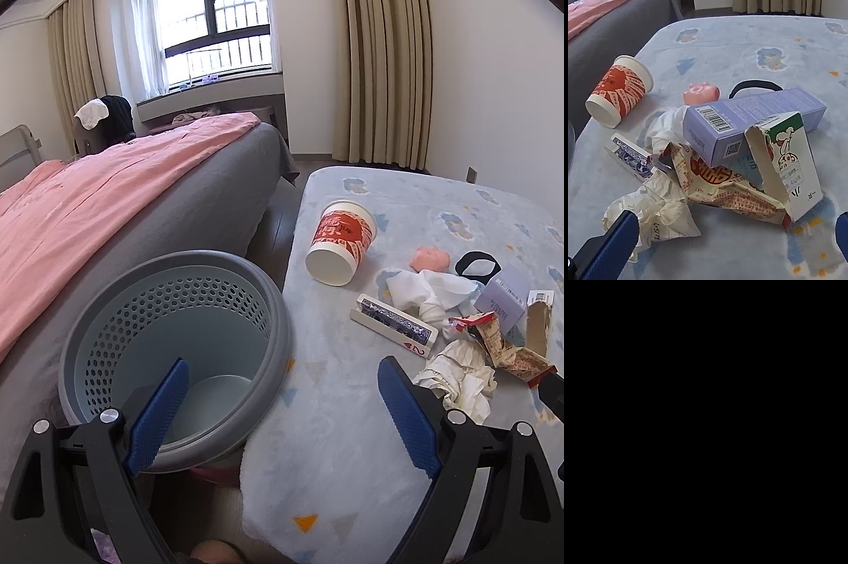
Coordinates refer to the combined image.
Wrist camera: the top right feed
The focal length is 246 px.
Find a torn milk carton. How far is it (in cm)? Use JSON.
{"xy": [794, 165], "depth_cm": 18.0}
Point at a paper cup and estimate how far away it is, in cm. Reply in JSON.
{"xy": [618, 95], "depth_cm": 27.5}
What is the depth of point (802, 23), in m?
0.521
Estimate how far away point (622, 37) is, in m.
0.711
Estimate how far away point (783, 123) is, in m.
0.170
